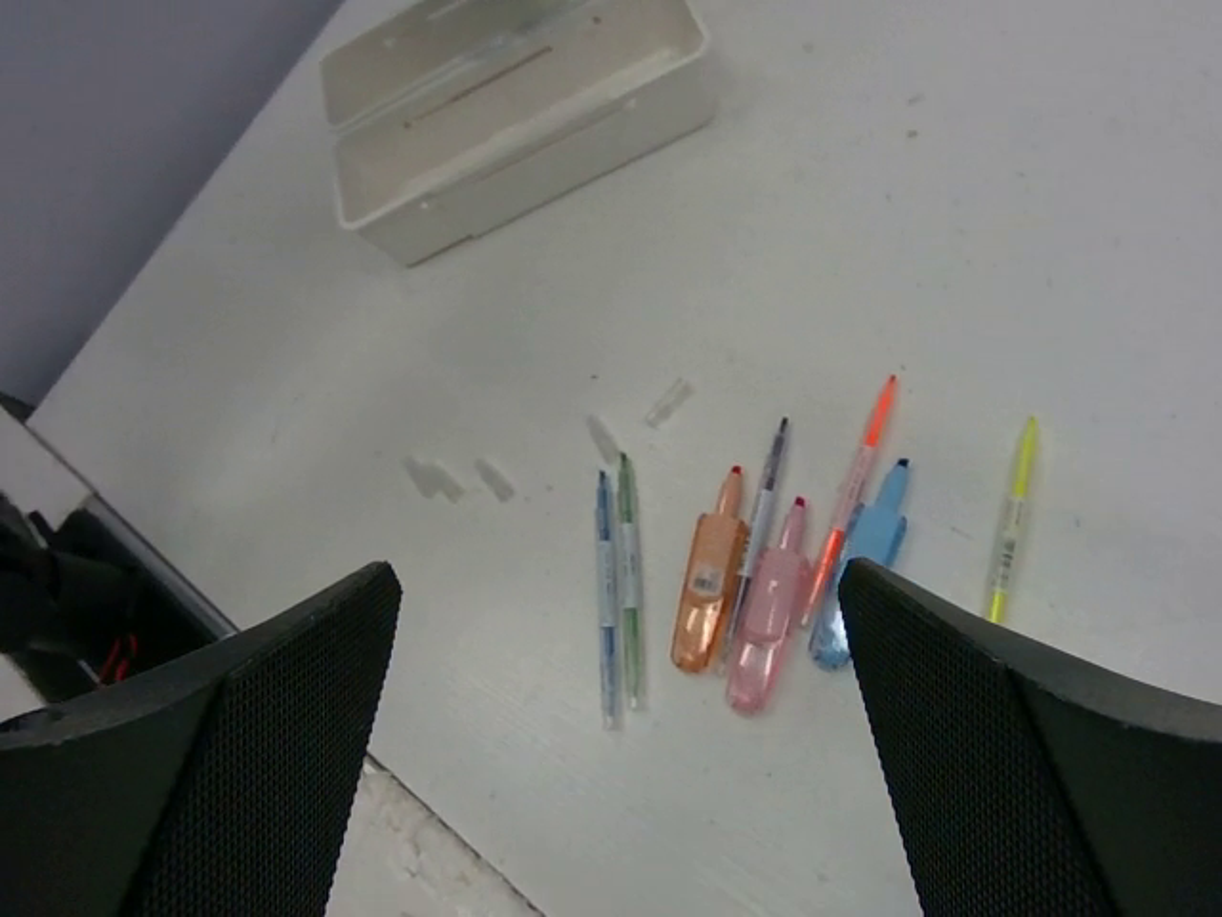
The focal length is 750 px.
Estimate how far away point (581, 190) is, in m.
0.529
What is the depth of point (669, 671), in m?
0.395
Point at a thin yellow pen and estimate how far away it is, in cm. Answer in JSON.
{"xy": [1024, 457], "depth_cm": 36.9}
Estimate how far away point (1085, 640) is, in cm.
33.9
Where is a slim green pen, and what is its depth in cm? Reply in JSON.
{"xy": [631, 543], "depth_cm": 42.1}
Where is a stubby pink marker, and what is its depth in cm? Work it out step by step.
Pixel: (778, 593)
Edge pixels: (741, 710), (805, 508)
Apparent span = sqrt((805 - 741)^2 + (710 - 508)^2) = 212 px
Actual span ≈ 10.9 cm
Distance from the camera = focal length * actual span / apparent span = 750 * 10.9 / 212 = 38.6 cm
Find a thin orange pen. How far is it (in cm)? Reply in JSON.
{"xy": [850, 491], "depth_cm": 39.1}
